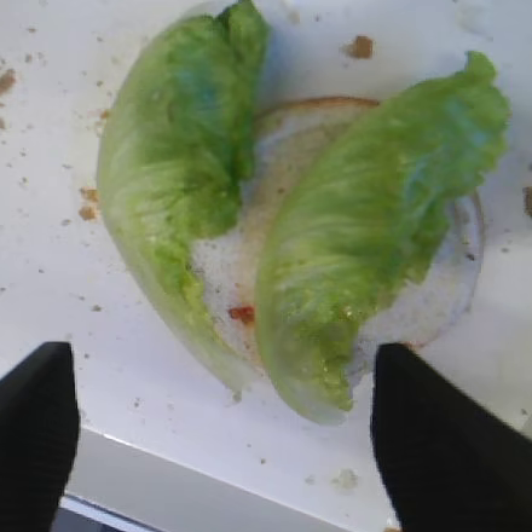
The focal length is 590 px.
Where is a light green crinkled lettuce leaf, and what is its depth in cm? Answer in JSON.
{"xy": [360, 229], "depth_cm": 15.0}
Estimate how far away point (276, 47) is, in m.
0.167
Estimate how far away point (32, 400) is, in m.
0.095
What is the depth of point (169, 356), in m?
0.214
